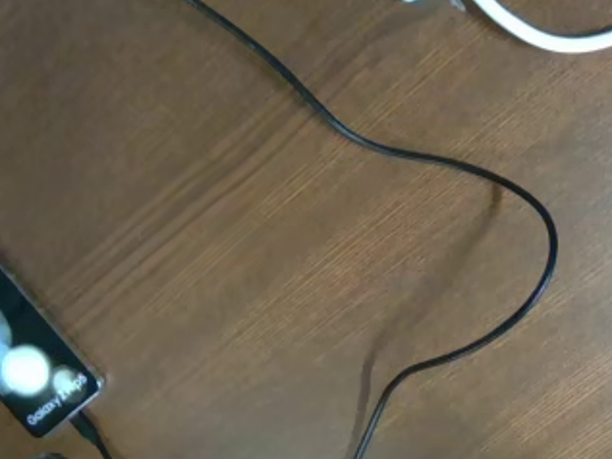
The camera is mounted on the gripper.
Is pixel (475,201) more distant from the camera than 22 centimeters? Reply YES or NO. YES
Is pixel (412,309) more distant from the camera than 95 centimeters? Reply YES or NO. NO
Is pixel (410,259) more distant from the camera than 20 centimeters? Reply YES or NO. YES
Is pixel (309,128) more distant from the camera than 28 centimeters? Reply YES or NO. YES
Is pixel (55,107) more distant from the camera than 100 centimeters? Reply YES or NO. NO
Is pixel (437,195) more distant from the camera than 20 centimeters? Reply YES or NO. YES
